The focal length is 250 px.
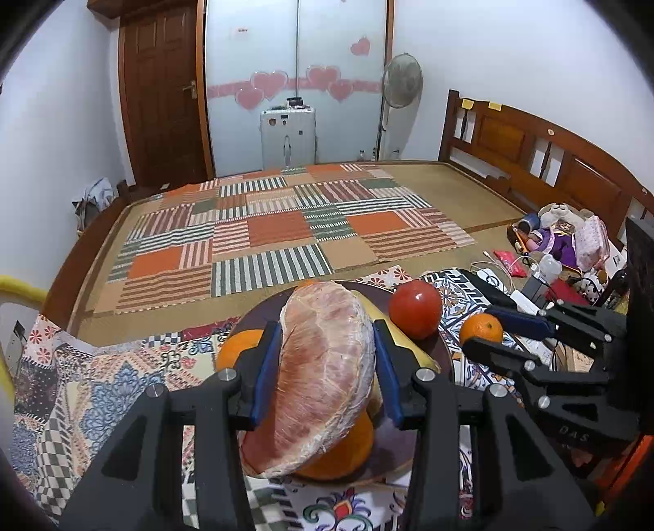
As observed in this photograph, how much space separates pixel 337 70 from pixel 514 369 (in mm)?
2159

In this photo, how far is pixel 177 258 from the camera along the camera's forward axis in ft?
2.040

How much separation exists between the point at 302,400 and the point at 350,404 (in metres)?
0.019

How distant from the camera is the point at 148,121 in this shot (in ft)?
5.499

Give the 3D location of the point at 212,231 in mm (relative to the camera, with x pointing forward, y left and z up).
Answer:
(727, 362, 100)

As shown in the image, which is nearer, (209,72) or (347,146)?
(209,72)

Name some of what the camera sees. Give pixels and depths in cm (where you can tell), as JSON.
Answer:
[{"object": "banana", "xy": [417, 349]}, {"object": "red tomato", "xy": [415, 309], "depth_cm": 19.0}, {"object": "dark plate", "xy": [261, 313], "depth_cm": 23.1}, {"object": "striped patchwork blanket", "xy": [265, 240], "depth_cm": 68.9}]

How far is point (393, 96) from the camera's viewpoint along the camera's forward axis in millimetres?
1374

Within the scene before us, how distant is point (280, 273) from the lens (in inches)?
23.08

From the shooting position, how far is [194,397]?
0.064 metres

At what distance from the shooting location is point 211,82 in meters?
1.337

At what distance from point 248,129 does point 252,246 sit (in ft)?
4.791

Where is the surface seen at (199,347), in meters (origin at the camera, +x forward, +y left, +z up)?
(0.220, 0.130, -0.085)

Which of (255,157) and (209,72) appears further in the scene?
(255,157)

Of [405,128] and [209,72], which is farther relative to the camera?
[405,128]

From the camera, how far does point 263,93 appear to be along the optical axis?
5.025ft

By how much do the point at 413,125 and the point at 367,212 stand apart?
1.364m

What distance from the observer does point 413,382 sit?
7.4cm
